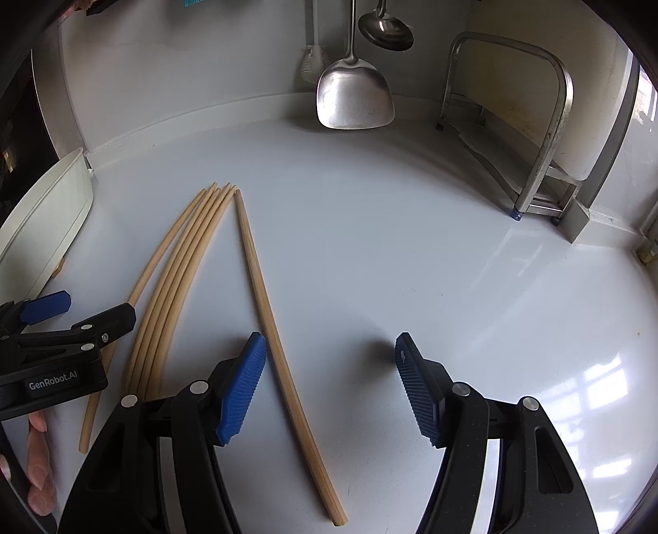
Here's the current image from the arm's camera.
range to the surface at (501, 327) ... 12.7 cm
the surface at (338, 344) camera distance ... 12.4 cm
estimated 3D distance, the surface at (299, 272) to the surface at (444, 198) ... 14.5 cm
